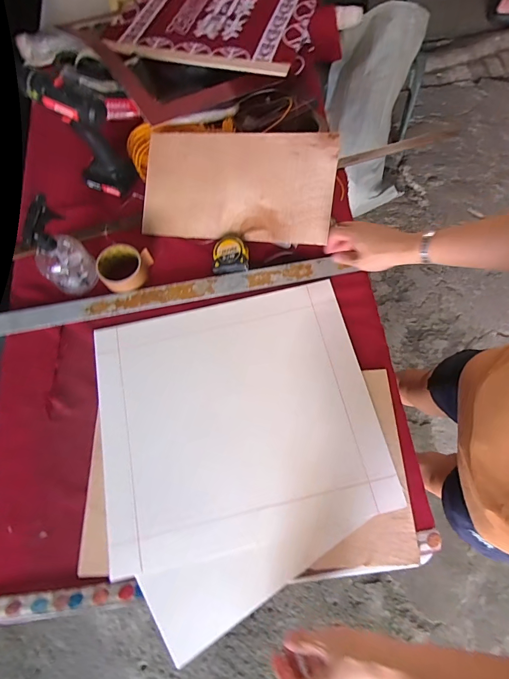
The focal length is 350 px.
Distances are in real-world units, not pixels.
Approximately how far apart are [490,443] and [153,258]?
62.7 centimetres

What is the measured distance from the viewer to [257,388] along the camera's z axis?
643 millimetres

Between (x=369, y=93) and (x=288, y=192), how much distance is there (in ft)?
2.837

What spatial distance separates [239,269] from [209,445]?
1.063 feet

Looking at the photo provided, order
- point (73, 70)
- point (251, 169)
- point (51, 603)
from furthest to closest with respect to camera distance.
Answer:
point (73, 70) → point (251, 169) → point (51, 603)

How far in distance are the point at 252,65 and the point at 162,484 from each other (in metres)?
0.876

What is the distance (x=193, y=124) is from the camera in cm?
72.3

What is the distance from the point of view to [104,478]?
56.8 centimetres

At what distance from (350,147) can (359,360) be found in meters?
1.091

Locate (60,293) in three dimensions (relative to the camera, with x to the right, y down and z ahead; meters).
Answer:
(-0.386, -0.091, 0.695)

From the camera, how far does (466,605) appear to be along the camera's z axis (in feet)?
3.617

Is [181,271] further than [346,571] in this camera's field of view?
Yes

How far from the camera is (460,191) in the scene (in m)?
1.582

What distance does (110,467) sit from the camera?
1.877 feet

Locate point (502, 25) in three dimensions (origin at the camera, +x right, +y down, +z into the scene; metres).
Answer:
(1.364, -1.724, 1.918)

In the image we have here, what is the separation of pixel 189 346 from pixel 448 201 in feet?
4.885

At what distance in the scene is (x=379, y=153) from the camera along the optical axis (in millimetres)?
786

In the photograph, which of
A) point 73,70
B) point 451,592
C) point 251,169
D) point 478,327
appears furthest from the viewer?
point 478,327

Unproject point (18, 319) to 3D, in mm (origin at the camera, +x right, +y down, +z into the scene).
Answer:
(-443, -37, 656)

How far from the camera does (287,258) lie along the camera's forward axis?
0.688m

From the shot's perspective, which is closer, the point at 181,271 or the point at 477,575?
the point at 181,271

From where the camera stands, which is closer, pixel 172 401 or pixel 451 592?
pixel 172 401

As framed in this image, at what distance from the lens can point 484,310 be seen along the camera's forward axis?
1.447 meters
